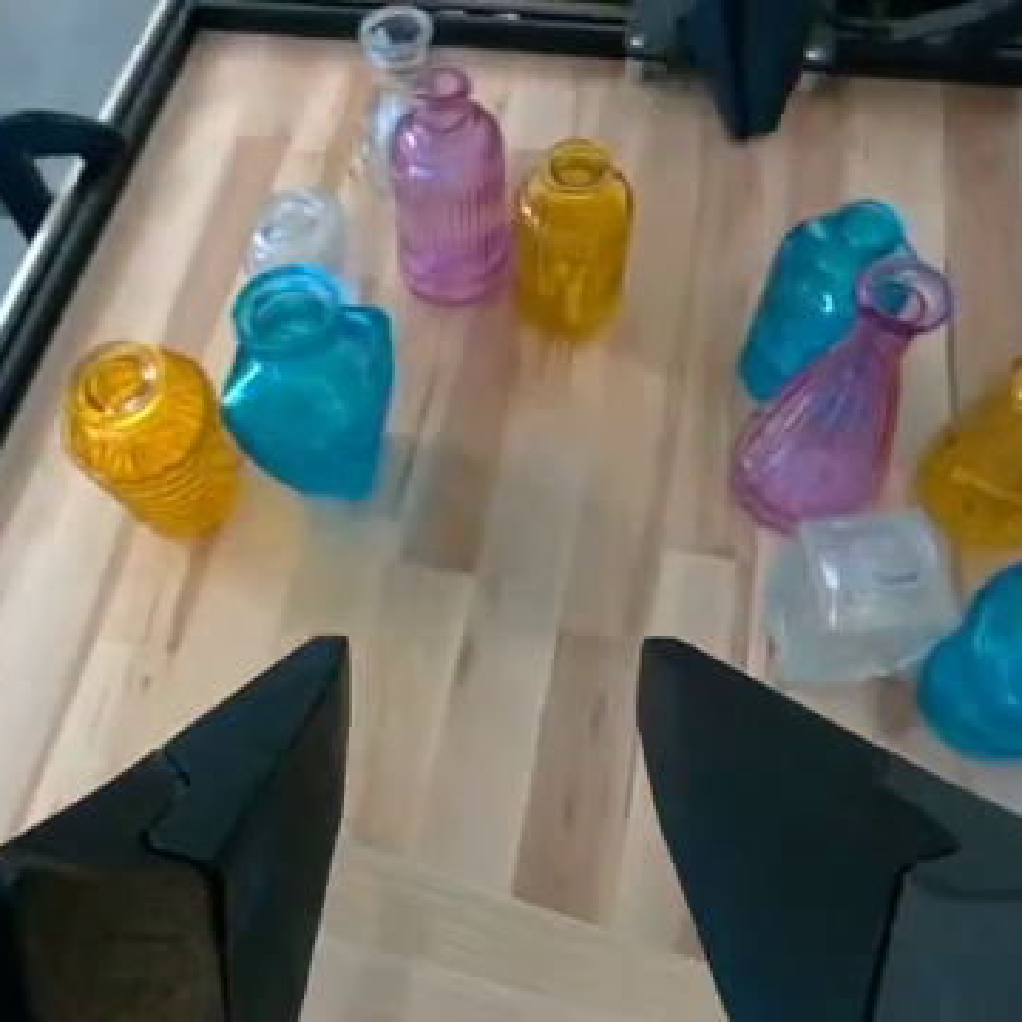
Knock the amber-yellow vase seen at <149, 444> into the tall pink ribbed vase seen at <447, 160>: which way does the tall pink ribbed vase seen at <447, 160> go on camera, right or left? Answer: right
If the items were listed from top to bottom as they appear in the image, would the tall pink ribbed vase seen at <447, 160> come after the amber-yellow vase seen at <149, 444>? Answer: no
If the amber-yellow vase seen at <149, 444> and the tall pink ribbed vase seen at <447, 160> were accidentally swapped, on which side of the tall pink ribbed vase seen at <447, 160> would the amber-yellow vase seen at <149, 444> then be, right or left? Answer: right
